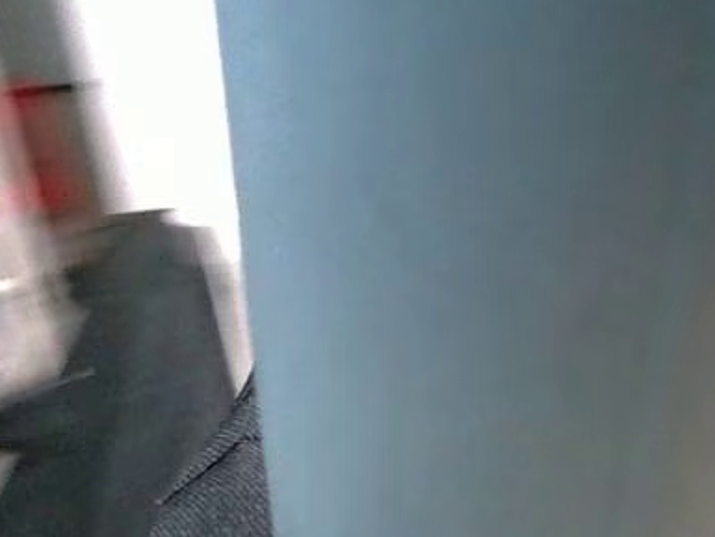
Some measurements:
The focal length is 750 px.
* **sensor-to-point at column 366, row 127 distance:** 4.6 cm.
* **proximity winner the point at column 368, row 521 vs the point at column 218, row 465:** The point at column 368, row 521.
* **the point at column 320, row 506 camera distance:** 6.1 cm.
